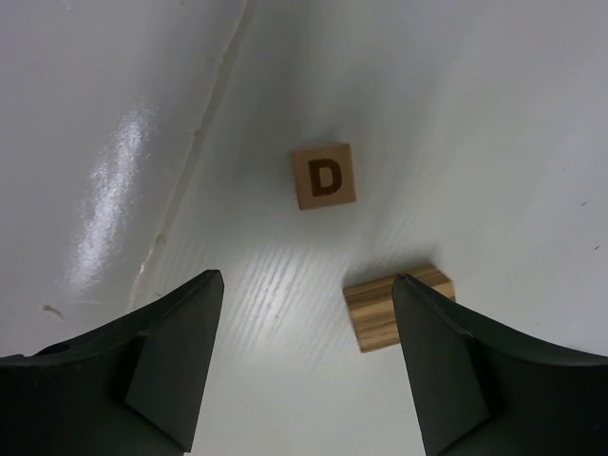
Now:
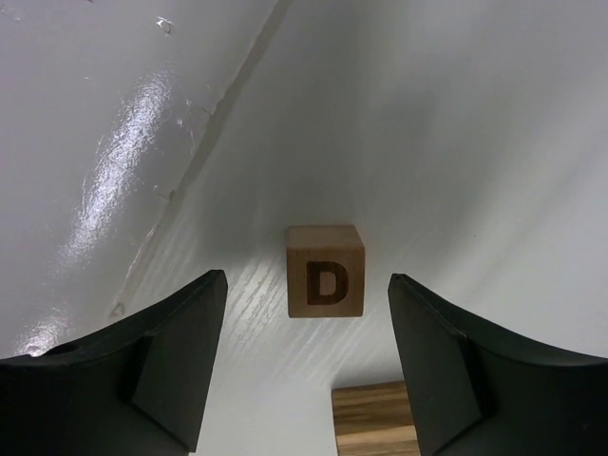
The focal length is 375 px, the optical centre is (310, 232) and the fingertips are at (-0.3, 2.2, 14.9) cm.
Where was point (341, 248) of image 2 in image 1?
[332, 146]
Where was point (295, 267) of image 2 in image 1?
[300, 166]
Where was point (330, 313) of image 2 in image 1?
[330, 201]
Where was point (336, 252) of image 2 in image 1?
[329, 150]
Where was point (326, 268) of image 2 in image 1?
[323, 164]
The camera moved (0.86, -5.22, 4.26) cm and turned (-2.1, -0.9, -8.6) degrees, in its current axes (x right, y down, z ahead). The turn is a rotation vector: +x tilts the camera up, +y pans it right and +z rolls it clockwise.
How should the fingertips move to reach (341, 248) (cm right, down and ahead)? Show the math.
Same point in image 1: (332, 146)
Lens distortion: small
Without the rotation = (332, 146) rotated by (2.1, 0.9, 8.6) degrees = (352, 136)
Shift in y = 136 - 248 = -112 px
Pixels from centre = 136 - 232 = -96 px
Depth = (focal length * move down - pixels from centre * move ahead) / shift = (375 * (-5.22) - (-96) * 4.26) / (-112) = (-1957.5 - (-408.96)) / (-112) = -1548.54 / (-112) = 13.8 cm
Right of the camera = (x - centre x) * depth / focal length = (341 - 310) * 13.8 / 375 = 1.1 cm
Down from the camera = (y - centre y) * depth / focal length = (248 - 232) * 13.8 / 375 = 0.6 cm
Offset = (right, down, depth) - fingertips = (1.1, 0.6, 13.8) - (-0.3, 2.2, 14.9) = (1.4, -1.6, -1.1) cm
Between the fingers? no
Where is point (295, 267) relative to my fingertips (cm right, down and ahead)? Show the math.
Same point in image 1: (300, 166)
Lens distortion: small
Without the rotation = (300, 166) rotated by (2.1, 0.9, 8.6) degrees = (317, 151)
Shift in y = 151 - 267 = -116 px
Pixels from centre = 151 - 232 = -81 px
Depth = (focal length * move down - pixels from centre * move ahead) / shift = (375 * (-5.22) - (-81) * 4.26) / (-116) = (-1957.5 - (-345.06)) / (-116) = -1612.44 / (-116) = 13.9 cm
Right of the camera = (x - centre x) * depth / focal length = (295 - 310) * 13.9 / 375 = -0.6 cm
Down from the camera = (y - centre y) * depth / focal length = (267 - 232) * 13.9 / 375 = 1.3 cm
Offset = (right, down, depth) - fingertips = (-0.6, 1.3, 13.9) - (-0.3, 2.2, 14.9) = (-0.3, -0.9, -1.0) cm
Between the fingers? maybe
